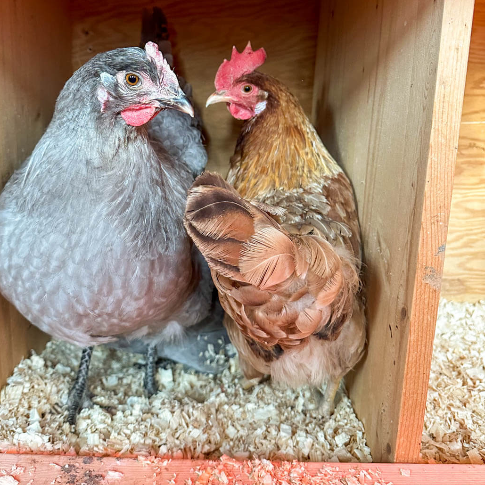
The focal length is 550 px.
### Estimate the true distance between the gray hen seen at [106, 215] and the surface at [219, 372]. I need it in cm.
Just about 29.4cm.

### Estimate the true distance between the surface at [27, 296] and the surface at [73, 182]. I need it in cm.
Just about 12.5cm.

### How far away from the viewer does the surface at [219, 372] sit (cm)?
About 69.0cm.

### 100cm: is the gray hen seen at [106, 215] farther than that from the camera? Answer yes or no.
No

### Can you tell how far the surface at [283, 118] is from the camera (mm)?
The depth is 689mm.

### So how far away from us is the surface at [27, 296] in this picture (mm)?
I'd estimate 539mm.

